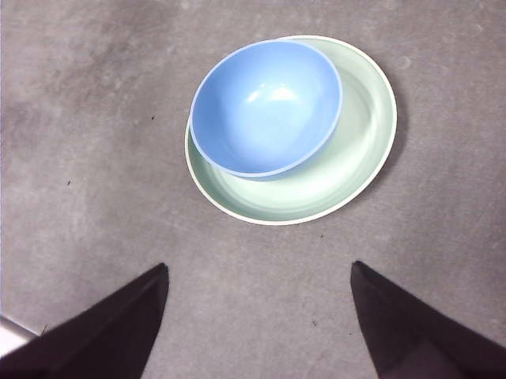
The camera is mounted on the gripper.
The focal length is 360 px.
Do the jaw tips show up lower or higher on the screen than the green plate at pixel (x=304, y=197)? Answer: lower
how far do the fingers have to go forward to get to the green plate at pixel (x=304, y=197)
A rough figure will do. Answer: about 0.19 m
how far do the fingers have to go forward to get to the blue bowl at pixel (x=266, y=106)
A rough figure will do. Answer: about 0.27 m
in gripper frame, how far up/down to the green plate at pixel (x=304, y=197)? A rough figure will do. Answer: down 0.05 m
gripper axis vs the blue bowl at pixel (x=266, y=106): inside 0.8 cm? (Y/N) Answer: N
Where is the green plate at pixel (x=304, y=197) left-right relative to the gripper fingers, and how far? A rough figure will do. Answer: right 0.04 m
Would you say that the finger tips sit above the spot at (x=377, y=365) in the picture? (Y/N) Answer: Y
